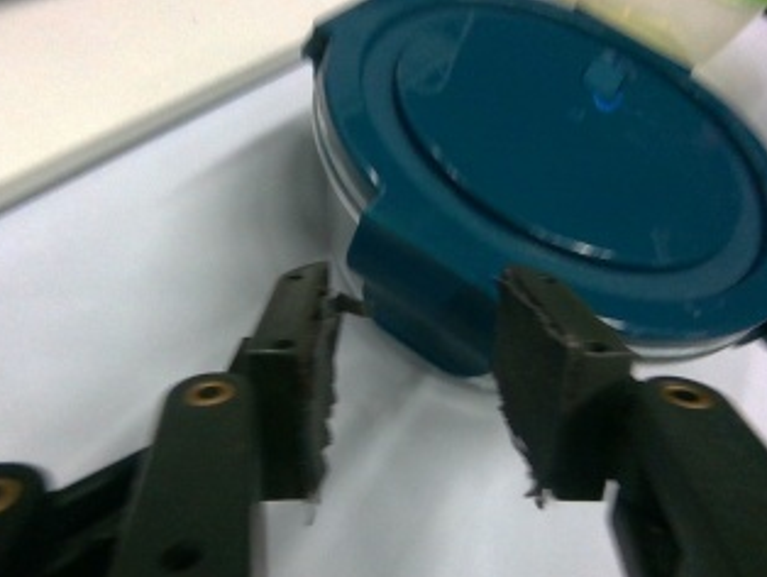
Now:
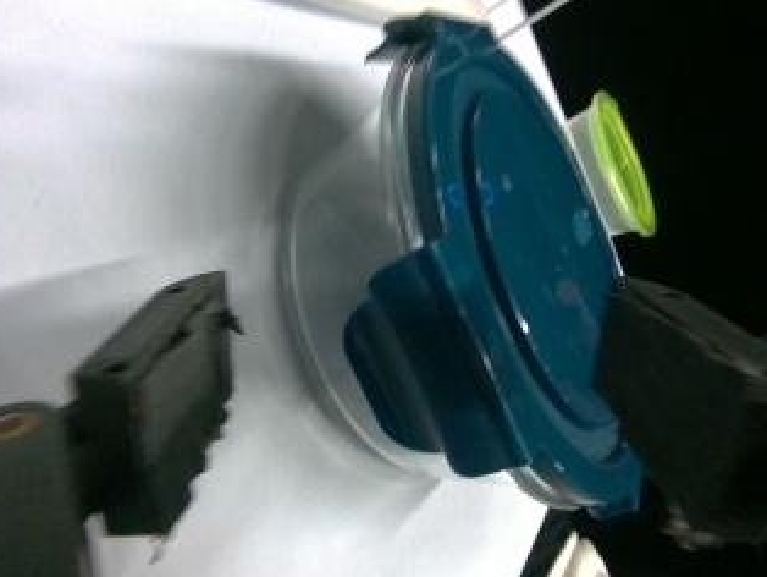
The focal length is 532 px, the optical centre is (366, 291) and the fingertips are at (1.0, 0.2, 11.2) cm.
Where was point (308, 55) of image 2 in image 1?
[297, 106]
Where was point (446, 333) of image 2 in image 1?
[416, 273]
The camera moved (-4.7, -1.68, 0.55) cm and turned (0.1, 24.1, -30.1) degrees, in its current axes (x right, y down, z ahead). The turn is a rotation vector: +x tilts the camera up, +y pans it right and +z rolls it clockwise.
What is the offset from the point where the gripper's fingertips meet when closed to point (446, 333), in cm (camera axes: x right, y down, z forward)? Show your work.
Same point in image 1: (416, 273)
Lens distortion: small
Without the rotation = (416, 273) rotated by (-0.1, -24.1, 30.1) degrees = (199, 242)
Disparity in x = 199 - 446 = -247 px
Pixels from centre = 199 - 366 = -167 px
Depth = (focal length × move right - pixels from centre × move ahead) / disparity = (532 × (-4.7) - (-167) × 0.55) / (-247) = (-2500.4 - (-91.85)) / (-247) = -2408.55 / (-247) = 9.8 cm
Right of the camera = (x - centre x) × depth / focal length = (446 - 366) × 9.8 / 532 = 1.5 cm
Down from the camera = (y - centre y) × depth / focal length = (333 - 291) × 9.8 / 532 = 0.8 cm
From the fingertips = (right, down, depth) - fingertips = (1.5, 0.8, 9.8) - (1.0, 0.2, 11.2) = (0.5, 0.6, -1.4) cm
Between the fingers? yes
